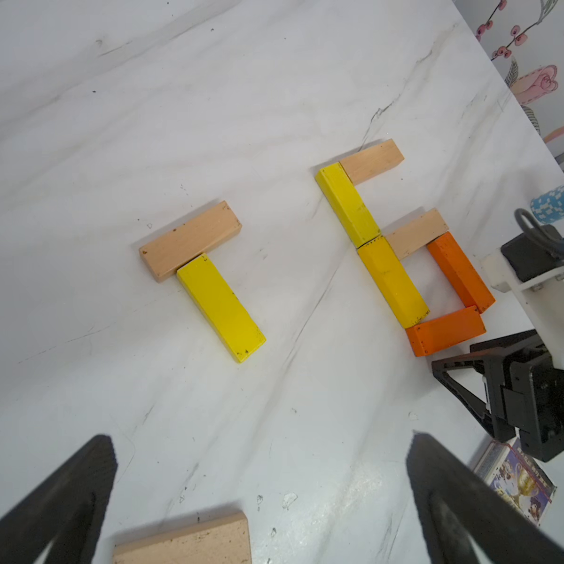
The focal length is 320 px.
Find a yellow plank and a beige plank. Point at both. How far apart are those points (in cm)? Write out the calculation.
Yellow plank: at (199, 277), depth ≈ 26.9 cm
Beige plank: at (215, 224), depth ≈ 28.6 cm
Difference in the image plane ≈ 4.6 cm
Depth difference = 28.6 − 26.9 = 1.7 cm
Straight-line distance = √(difference in the image plane² + depth difference²) = √(4.6² + 1.7²) = 4.9 cm
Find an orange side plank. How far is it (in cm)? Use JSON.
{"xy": [447, 253], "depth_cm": 35.4}
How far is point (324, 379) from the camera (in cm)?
28.7
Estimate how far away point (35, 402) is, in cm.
22.4
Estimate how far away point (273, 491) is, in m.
0.249
